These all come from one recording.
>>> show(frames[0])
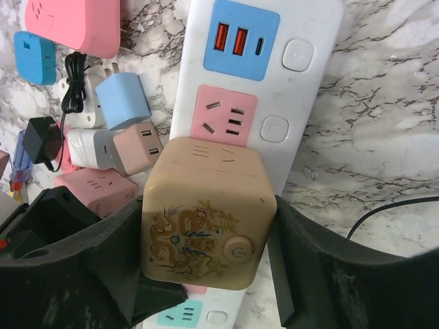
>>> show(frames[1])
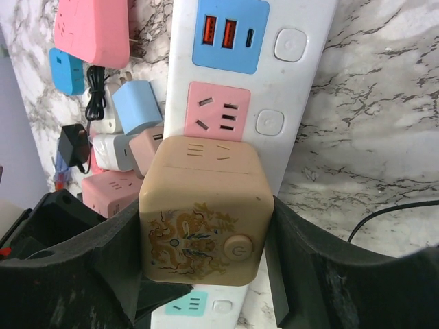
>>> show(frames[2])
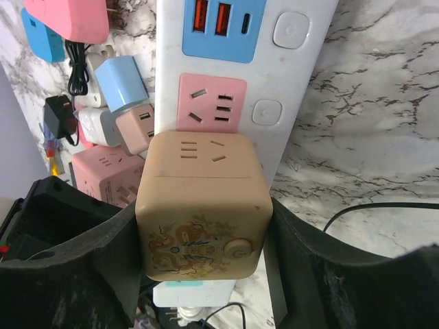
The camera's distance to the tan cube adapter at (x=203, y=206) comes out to 104 mm.
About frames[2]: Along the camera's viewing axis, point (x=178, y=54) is 127 mm out.
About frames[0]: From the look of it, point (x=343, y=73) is 162 mm from the camera.
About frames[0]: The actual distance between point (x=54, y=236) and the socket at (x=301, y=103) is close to 200 mm.
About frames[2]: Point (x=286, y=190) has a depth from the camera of 200 mm.
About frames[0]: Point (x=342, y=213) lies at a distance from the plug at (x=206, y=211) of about 116 mm.
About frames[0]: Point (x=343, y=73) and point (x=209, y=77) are 83 mm apart.
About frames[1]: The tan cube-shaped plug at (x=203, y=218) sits 110 mm from the camera.
